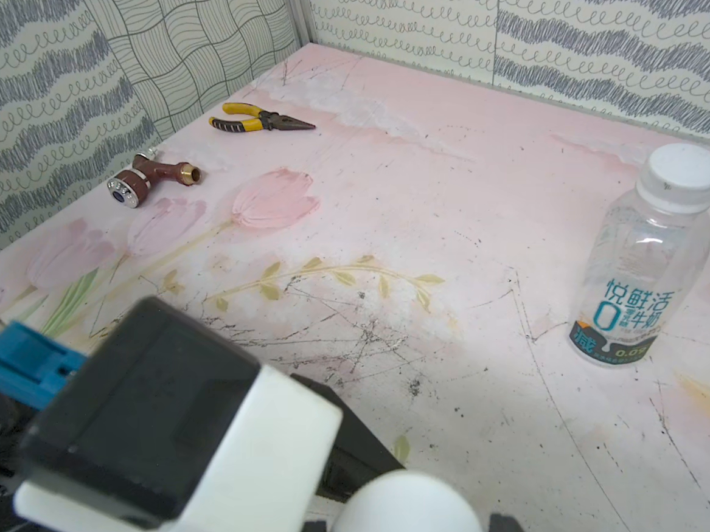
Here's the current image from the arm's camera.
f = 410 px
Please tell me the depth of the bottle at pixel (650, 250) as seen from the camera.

25.0 centimetres

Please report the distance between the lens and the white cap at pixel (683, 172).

22.8 centimetres

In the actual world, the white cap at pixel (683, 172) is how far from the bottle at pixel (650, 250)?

4.4 centimetres

